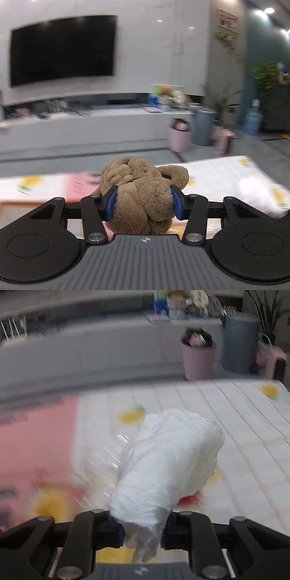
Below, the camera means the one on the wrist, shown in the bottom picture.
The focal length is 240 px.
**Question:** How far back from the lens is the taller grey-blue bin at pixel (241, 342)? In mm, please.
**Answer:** around 1403 millimeters

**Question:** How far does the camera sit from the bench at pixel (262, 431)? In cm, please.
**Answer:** around 40.0 centimeters

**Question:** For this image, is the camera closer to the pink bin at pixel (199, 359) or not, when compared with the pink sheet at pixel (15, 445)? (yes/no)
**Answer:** no

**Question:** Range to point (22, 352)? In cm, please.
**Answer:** around 143.0 centimeters

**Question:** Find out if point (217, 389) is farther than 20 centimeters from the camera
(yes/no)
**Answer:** yes

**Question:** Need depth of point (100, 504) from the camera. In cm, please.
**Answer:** around 26.0 centimeters

